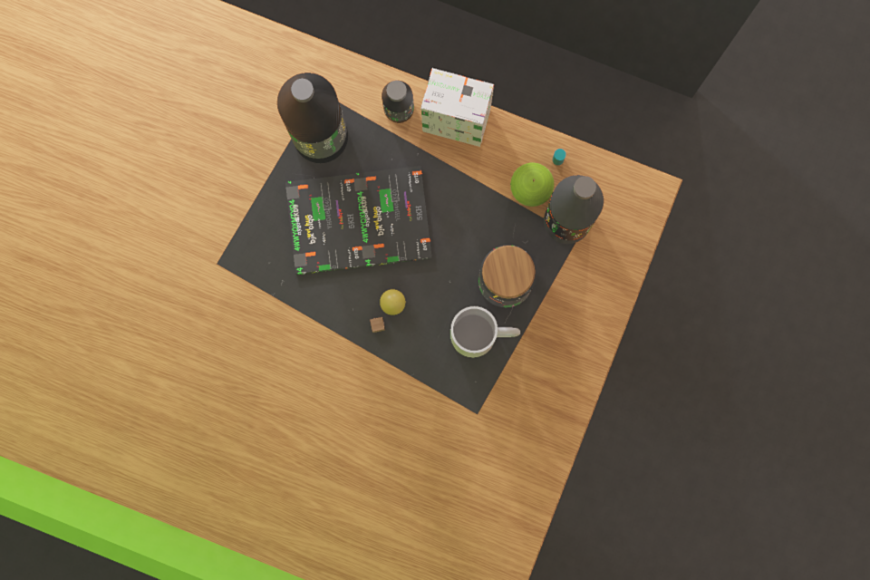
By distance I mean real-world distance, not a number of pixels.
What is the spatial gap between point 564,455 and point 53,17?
1.077 metres

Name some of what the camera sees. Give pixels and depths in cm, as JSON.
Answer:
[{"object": "mug", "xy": [477, 332], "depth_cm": 234.8}, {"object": "bottle", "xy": [398, 101], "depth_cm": 228.8}]

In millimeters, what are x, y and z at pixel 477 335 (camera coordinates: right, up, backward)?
(66, -72, -2347)

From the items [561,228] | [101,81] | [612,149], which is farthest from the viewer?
[612,149]

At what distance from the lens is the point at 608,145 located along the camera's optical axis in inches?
119.10

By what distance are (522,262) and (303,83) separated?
1.411ft

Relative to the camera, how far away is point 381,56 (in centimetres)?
304.8

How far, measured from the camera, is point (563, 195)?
7.066ft

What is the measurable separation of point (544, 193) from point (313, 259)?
377 mm

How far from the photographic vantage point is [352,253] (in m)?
2.354

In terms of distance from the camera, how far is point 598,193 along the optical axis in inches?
85.24

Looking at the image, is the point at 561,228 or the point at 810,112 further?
the point at 810,112

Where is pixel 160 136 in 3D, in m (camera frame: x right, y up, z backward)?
(-0.438, 0.246, -2.390)

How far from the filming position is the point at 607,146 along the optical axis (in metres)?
3.025

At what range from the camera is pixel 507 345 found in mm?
2349

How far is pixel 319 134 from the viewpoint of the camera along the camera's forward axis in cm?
218.1

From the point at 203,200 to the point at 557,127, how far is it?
0.917 meters

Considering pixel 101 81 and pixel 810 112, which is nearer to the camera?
pixel 101 81
